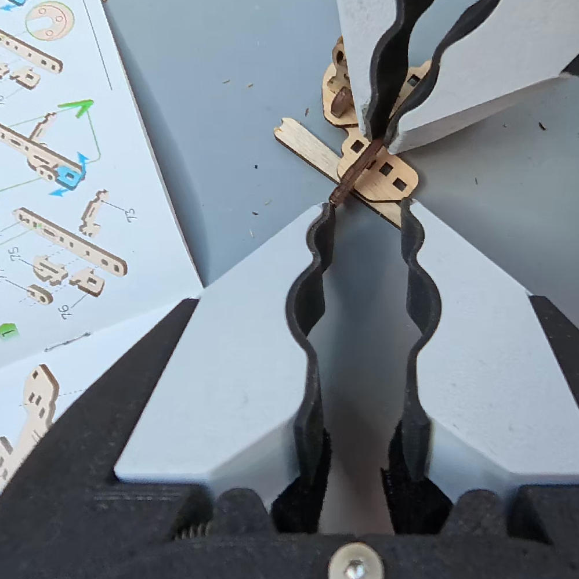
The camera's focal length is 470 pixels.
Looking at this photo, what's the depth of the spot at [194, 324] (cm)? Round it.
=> Looks like 9 centimeters.
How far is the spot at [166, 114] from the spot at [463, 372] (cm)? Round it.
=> roughly 13 centimeters
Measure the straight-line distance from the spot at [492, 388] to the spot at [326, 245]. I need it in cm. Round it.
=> The distance is about 6 centimeters.
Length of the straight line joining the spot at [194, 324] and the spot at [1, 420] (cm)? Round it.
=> Looks like 8 centimeters.
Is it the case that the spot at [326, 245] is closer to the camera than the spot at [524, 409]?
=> Nope.
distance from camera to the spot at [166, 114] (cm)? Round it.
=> Looks like 16 centimeters.
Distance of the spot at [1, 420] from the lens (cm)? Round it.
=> About 15 centimeters.
